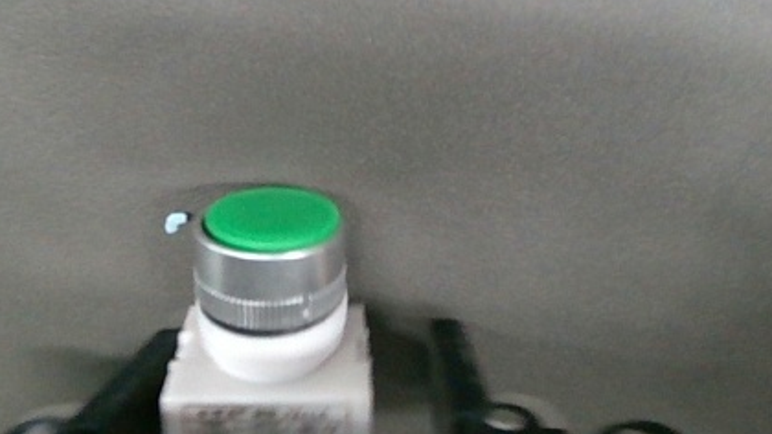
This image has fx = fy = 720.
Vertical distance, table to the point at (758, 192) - 0.0 centimeters
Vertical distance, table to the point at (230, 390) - 3.2 centimeters
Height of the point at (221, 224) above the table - 2.1 centimeters
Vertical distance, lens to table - 13.1 centimeters
